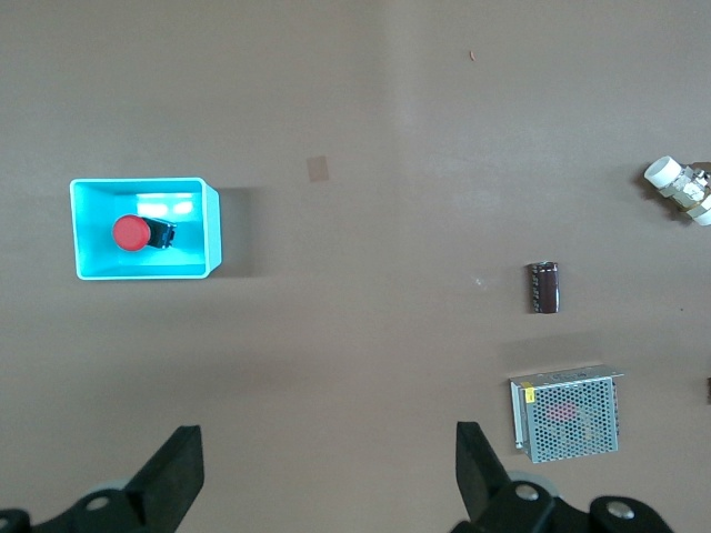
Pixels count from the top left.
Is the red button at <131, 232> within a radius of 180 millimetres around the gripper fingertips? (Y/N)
N

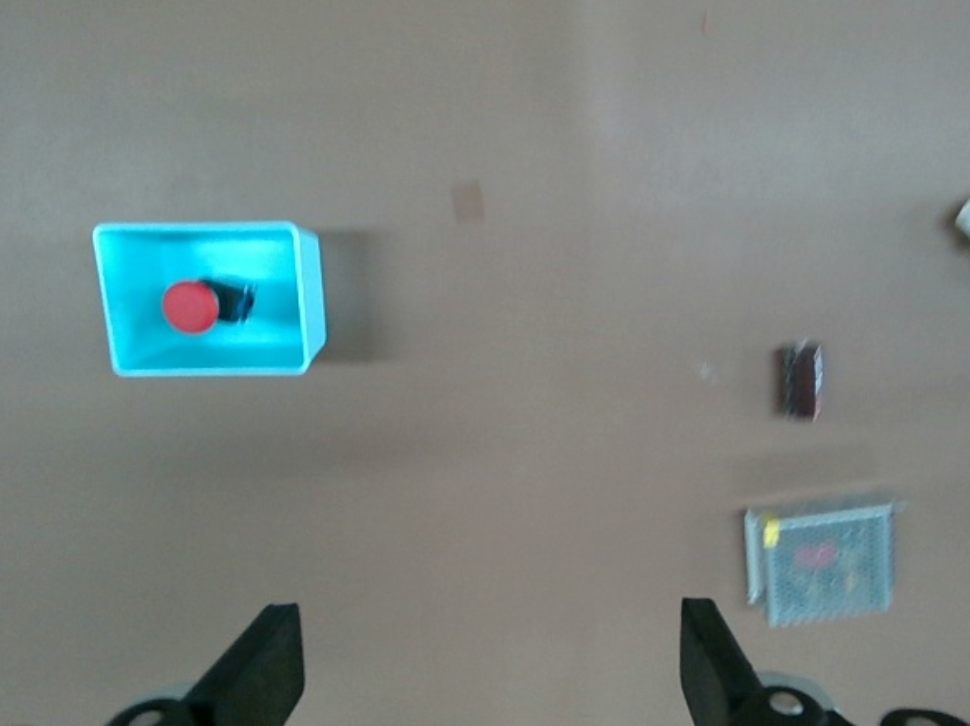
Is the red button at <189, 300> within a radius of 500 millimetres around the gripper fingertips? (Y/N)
Y

